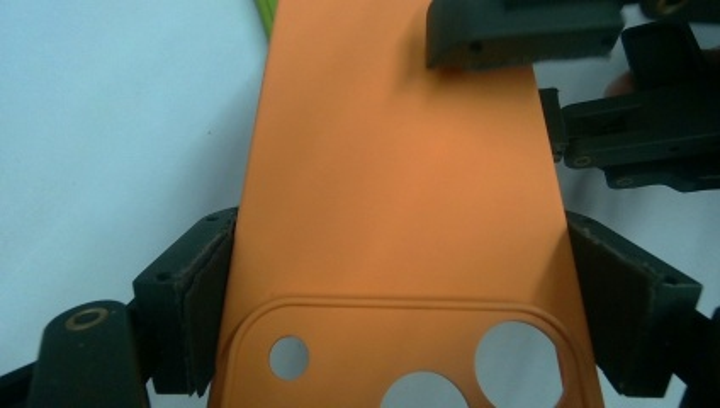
Range to the case @ (x=399, y=186)?
1. 4 centimeters
2. 33 centimeters
3. 16 centimeters
4. 8 centimeters
4
If I'm looking through this camera, how far away is the spot at pixel (x=564, y=133)?
1. 6 centimeters
2. 10 centimeters
3. 3 centimeters
2
Camera distance of the spot at pixel (x=309, y=50)?
1. 9 centimeters
2. 17 centimeters
3. 5 centimeters
1
Judging by depth only, is the spot at pixel (x=197, y=116) nearer to the viewer than the spot at pixel (x=574, y=238)?
1. No
2. Yes
1
Who's closer to the camera, the spot at pixel (x=435, y=73) or the spot at pixel (x=547, y=369)?
1. the spot at pixel (x=547, y=369)
2. the spot at pixel (x=435, y=73)
2
Estimate the distance from the camera to the spot at pixel (x=323, y=199).
1. 2 centimeters
2. 4 centimeters
3. 8 centimeters
3
Distance, the spot at pixel (x=574, y=238) to the case @ (x=399, y=186)?
1. 34 centimeters
2. 16 centimeters
3. 8 centimeters
4. 4 centimeters
4
